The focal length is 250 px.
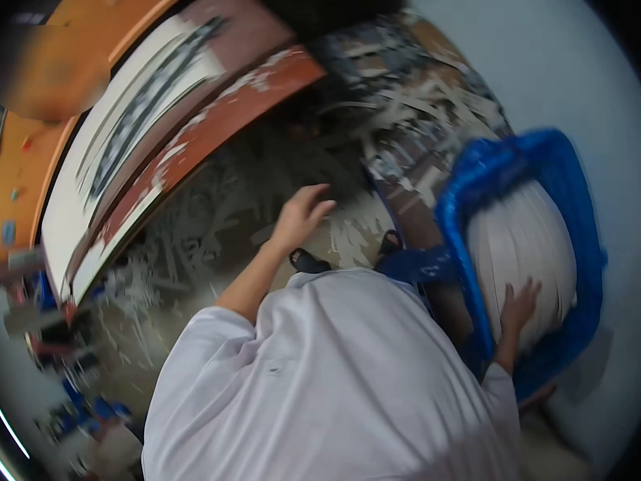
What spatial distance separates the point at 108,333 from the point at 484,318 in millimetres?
3752

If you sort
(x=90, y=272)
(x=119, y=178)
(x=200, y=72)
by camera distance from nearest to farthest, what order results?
(x=200, y=72)
(x=119, y=178)
(x=90, y=272)

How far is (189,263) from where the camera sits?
1595mm

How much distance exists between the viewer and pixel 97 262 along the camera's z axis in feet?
1.785

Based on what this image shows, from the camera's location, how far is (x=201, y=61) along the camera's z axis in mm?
375

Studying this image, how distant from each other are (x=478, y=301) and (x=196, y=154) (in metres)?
0.668

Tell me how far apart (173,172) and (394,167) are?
0.641 m

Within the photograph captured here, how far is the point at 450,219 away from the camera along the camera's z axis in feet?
1.409

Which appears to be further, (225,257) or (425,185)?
(225,257)

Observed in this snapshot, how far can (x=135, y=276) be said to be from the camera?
1.751 meters

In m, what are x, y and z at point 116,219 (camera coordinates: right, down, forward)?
(-0.570, -0.067, 0.515)

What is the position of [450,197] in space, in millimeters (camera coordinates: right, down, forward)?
(251, -83, 420)

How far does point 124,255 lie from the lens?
173.2cm

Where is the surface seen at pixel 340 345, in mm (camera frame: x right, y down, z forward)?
(21, 103, 226)

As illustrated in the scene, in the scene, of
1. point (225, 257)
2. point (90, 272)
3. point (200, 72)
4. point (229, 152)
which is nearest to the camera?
point (200, 72)

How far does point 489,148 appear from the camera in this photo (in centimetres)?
43.7

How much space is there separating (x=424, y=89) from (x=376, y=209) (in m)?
0.706

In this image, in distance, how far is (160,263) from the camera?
1.655 m

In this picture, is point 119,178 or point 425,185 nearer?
point 119,178

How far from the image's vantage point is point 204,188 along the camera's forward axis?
143.1 cm

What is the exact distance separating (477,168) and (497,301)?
336 millimetres

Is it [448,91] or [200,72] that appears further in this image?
[448,91]

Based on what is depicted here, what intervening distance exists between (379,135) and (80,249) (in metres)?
1.092
